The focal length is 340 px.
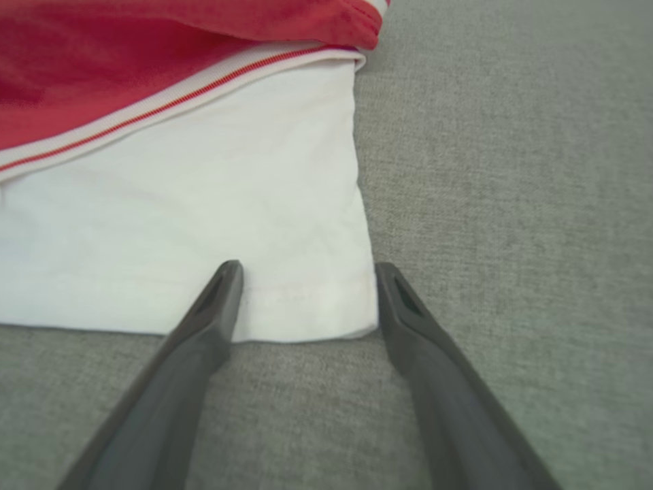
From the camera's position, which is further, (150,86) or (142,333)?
(150,86)

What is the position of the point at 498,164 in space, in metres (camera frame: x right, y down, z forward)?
(0.059, -0.028, 0.121)

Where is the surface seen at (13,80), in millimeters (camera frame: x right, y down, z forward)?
(-120, -64, 113)

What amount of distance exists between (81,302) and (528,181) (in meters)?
0.144

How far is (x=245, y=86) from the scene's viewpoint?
5.36 inches

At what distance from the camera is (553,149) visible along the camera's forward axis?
0.125m

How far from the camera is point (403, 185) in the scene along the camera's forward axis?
0.375 ft

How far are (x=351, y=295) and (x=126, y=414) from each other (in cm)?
5.8

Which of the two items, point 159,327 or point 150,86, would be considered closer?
point 159,327

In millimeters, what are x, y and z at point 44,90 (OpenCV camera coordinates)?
(-111, -62, 119)

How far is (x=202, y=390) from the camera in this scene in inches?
2.87

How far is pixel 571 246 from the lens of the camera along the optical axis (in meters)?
0.103

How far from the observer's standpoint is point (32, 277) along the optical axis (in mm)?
92

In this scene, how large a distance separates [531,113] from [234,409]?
149 millimetres

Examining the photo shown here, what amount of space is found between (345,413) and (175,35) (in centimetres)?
14.2

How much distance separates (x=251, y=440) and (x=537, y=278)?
8.6 centimetres

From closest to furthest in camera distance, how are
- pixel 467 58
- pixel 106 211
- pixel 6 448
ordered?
pixel 6 448, pixel 106 211, pixel 467 58

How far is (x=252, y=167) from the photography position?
4.54 inches

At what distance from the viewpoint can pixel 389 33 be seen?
17.6cm

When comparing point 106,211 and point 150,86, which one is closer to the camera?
point 106,211

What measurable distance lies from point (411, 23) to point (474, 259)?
15.1 cm

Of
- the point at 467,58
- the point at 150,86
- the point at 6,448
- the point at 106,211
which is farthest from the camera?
the point at 467,58

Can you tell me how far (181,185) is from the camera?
0.111 metres
